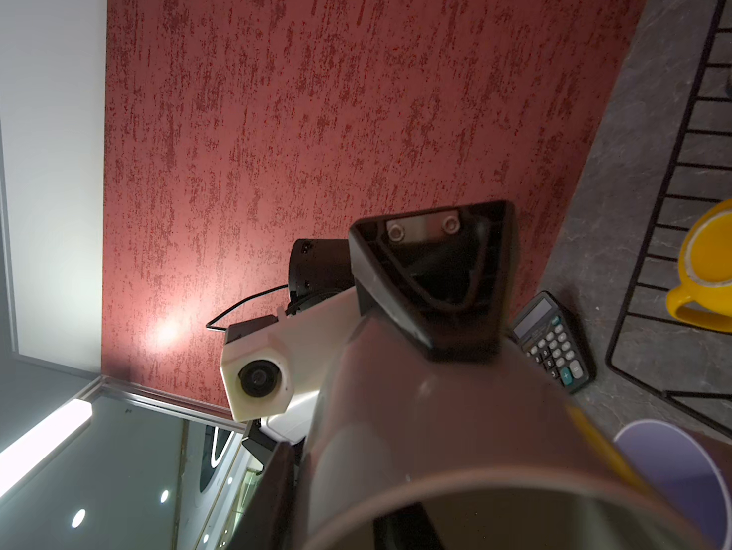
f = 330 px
Query: What's the distance from the claw tips to the yellow mug? No need to be exact. Tell me briefly.
Result: My estimate: 30 centimeters.
